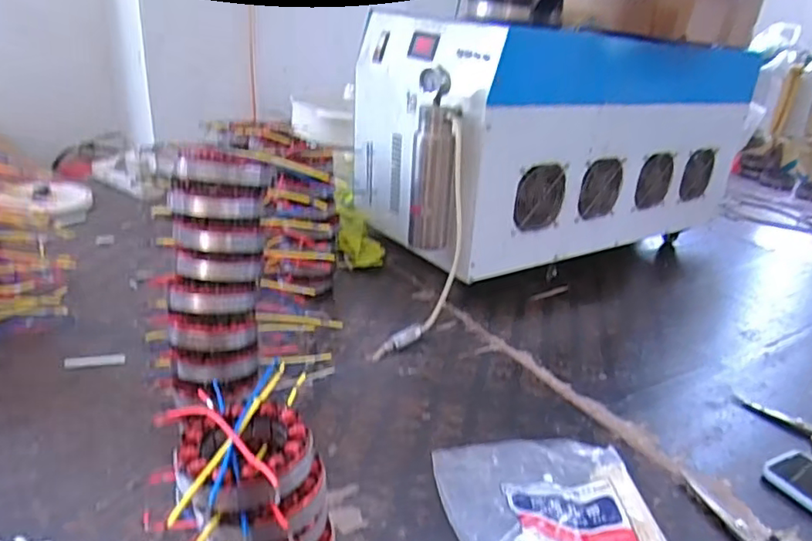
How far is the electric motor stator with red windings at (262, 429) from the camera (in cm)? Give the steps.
Opposite edges: (175, 456), (314, 456)
Actual size: about 9.4 cm
Size in pixels = 314 - 175 = 139 px
Focal length: about 600 px
Depth = focal length * actual size / size in pixels = 600 * 9.4 / 139 = 40.6 cm
